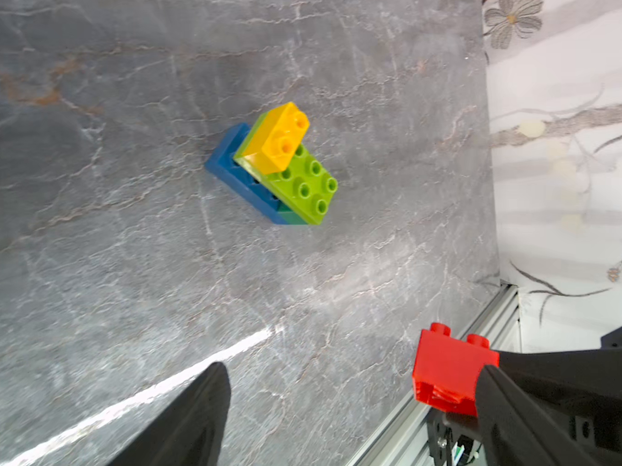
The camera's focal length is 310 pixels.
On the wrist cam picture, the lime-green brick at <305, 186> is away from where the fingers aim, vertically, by 1.5 centimeters up.
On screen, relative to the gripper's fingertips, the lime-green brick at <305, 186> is higher.
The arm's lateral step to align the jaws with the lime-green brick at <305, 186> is 2.6 centimeters left.
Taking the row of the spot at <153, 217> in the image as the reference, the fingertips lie below it.
